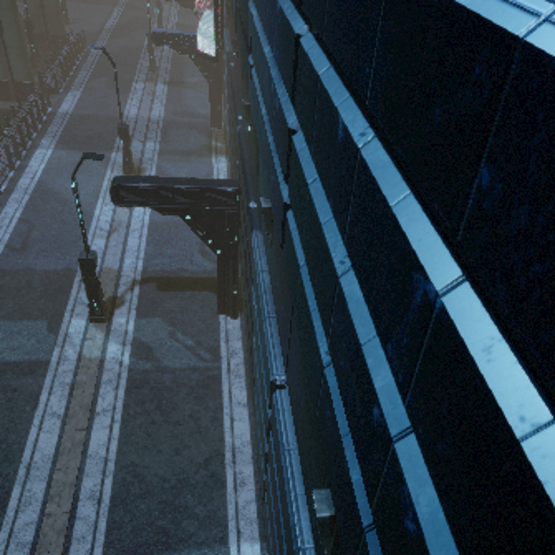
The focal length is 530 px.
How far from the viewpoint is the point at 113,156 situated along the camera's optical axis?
2925 cm

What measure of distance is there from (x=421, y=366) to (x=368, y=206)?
117cm

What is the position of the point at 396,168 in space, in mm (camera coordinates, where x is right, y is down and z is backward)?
(660, -584, -2914)

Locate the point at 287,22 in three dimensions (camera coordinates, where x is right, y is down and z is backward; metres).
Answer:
(0.16, -2.81, -6.33)

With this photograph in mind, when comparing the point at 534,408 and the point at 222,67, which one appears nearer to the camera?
the point at 534,408

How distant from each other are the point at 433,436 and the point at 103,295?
17.4 m

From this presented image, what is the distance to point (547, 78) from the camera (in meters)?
1.44

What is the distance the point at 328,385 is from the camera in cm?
422

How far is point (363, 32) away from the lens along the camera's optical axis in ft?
10.7

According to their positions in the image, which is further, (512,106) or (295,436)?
(295,436)

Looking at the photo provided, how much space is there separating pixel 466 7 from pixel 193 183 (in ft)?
48.4

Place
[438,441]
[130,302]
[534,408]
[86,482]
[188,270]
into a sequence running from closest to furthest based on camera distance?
[534,408]
[438,441]
[86,482]
[130,302]
[188,270]

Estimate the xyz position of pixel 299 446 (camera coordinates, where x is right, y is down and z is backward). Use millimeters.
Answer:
(308, 2347, -7116)

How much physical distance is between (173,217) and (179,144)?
8152mm

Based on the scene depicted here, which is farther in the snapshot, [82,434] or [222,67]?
[222,67]

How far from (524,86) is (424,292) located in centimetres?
95

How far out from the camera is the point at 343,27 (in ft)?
12.2

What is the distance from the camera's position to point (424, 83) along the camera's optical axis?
7.56 ft

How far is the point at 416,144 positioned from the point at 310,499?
201 inches

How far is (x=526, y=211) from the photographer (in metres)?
1.51

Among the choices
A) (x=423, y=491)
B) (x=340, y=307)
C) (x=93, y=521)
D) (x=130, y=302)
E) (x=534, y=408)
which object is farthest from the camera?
(x=130, y=302)

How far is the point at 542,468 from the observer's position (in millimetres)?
1403

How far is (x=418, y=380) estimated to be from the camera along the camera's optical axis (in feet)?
7.60
